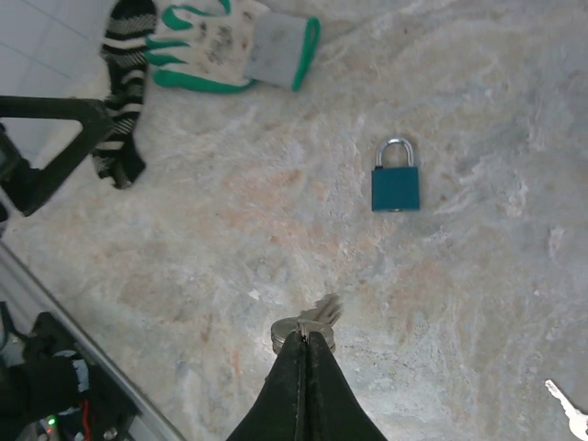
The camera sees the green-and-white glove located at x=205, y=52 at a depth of 0.391 m.
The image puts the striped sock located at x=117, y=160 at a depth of 0.433 m.
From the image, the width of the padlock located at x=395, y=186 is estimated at 0.035 m.
